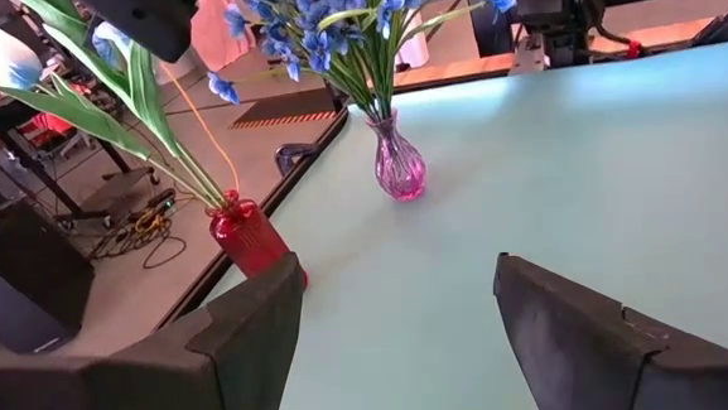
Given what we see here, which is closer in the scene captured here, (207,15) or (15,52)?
(15,52)

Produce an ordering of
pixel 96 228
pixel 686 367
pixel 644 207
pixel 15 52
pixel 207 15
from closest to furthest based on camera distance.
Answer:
pixel 686 367
pixel 15 52
pixel 644 207
pixel 96 228
pixel 207 15

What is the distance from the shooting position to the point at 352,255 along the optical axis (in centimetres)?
46.3

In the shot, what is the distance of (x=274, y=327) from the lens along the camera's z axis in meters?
0.082

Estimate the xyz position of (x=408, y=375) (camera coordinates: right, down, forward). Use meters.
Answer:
(0.036, 0.137, 0.330)

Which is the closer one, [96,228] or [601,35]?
[601,35]

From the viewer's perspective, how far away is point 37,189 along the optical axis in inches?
118.82

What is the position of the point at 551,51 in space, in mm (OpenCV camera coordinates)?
(261, -214, 561)

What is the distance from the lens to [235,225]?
0.380m

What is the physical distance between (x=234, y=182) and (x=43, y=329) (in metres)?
1.270

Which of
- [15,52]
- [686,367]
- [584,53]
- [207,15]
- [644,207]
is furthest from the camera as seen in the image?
[207,15]

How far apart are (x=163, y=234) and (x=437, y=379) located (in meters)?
2.582

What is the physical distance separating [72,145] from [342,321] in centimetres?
448.3

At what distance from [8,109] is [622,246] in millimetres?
3285

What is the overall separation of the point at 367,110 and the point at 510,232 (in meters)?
0.194

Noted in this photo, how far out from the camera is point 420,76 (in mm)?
796

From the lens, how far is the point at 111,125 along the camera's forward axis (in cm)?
29.8

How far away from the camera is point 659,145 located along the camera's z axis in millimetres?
423

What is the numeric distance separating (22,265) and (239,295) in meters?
2.449

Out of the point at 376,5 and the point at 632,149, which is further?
the point at 632,149

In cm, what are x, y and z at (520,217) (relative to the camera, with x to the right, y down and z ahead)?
(16.0, 1.3, 41.8)

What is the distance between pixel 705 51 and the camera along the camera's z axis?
476 millimetres

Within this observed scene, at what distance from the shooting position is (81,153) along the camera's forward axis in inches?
154.22
